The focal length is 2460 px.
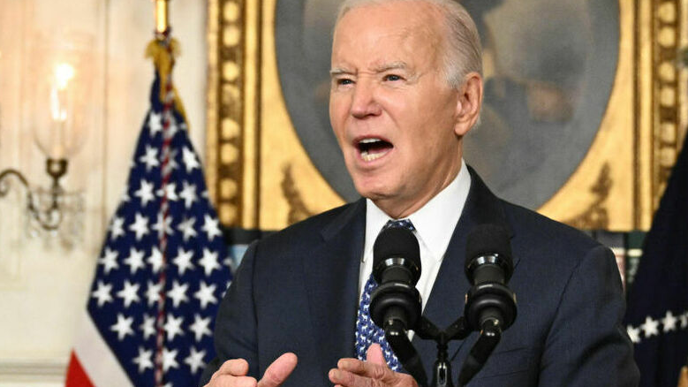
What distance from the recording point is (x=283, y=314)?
544cm

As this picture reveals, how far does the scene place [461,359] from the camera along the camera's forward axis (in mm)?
4918

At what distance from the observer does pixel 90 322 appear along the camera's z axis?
10.3 metres

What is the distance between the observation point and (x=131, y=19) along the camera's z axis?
10.9 m

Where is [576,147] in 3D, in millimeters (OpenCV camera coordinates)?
(1026, -201, 10869)

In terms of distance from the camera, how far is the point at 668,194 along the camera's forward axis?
403 inches

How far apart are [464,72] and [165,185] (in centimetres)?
487

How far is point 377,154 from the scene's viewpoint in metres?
5.28

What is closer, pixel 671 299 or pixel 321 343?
pixel 321 343

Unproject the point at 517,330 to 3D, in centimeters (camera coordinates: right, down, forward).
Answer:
(35, 28, 502)

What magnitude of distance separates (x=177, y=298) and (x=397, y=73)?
511 cm

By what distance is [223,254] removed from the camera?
10.4 m

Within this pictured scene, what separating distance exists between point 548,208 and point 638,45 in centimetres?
83

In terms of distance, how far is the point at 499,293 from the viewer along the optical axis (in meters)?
3.53

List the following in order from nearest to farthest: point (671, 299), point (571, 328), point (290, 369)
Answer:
1. point (290, 369)
2. point (571, 328)
3. point (671, 299)

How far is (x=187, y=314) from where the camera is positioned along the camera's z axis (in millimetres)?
10236

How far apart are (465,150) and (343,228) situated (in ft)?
16.9

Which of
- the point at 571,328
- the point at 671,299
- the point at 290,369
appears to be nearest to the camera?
the point at 290,369

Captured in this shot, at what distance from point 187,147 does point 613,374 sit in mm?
5781

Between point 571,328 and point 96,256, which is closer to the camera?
point 571,328

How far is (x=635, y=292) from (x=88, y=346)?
7.47 feet

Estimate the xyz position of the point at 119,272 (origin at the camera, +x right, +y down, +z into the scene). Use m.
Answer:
(-0.94, 0.33, 10.36)

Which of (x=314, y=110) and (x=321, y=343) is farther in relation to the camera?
(x=314, y=110)
